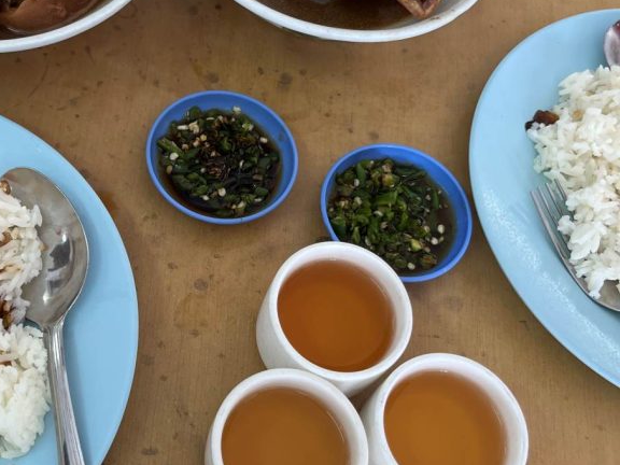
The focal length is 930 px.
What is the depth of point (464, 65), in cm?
44.2
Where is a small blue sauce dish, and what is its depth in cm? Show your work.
Pixel: (227, 106)
Endpoints: (146, 140), (297, 160)
Apparent span = sqrt((297 - 146)**2 + (160 - 140)**2) = 152 px
True span ~ 6.4 cm
Distance from the camera = focal length * true span / apparent span = 930 * 6.4 / 152 = 39.2 cm
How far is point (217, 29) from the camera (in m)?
0.437
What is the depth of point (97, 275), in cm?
34.6
